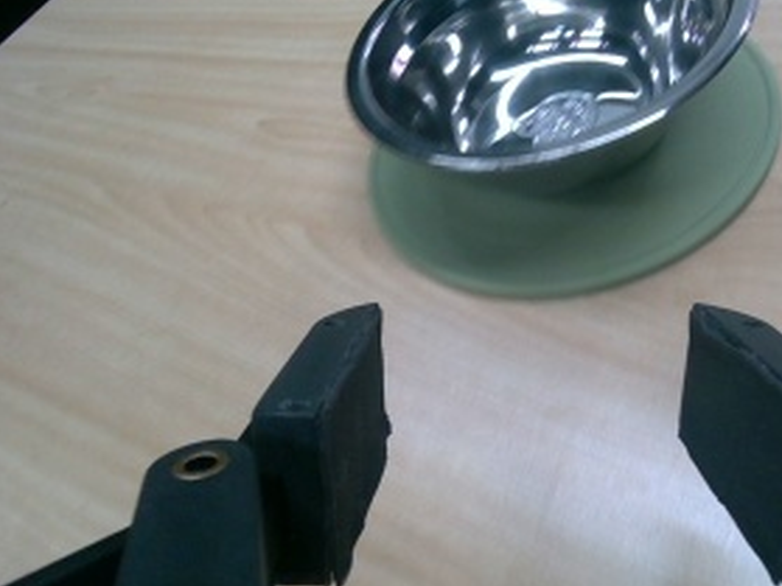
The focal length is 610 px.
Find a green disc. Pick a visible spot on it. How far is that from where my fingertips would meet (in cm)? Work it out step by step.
Where the fingertips would meet: at (529, 352), depth ≈ 11.2 cm
Green disc: at (505, 242), depth ≈ 21.5 cm
Ahead = object depth − fingertip depth = 21.5 − 11.2 = 10.3 cm
Right of the fingertips ≈ 0.0 cm
Down from the fingertips ≈ -3.3 cm
Straight-line distance = √(ahead² + right² + down²) = √(10.3² + 0.0² + (-3.3)²) = 10.8 cm
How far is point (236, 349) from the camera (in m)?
0.231
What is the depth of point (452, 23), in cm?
23.6
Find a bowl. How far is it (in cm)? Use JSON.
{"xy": [519, 79], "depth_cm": 24.6}
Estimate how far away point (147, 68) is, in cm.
37.4
